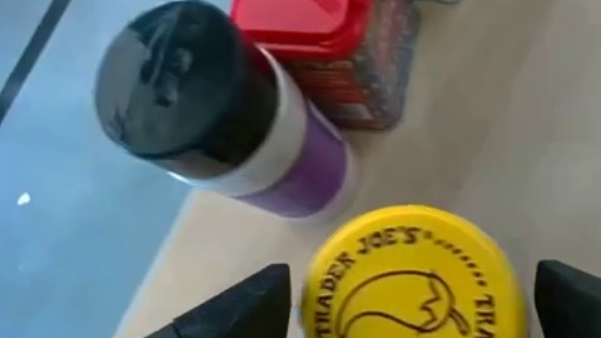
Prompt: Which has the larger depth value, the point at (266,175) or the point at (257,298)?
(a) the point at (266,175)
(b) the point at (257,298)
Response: a

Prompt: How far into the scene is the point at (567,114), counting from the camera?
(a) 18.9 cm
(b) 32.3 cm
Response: a

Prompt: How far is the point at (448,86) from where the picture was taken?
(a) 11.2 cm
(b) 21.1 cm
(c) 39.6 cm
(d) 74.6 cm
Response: b

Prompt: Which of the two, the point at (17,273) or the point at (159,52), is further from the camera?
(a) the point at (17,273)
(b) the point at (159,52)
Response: a

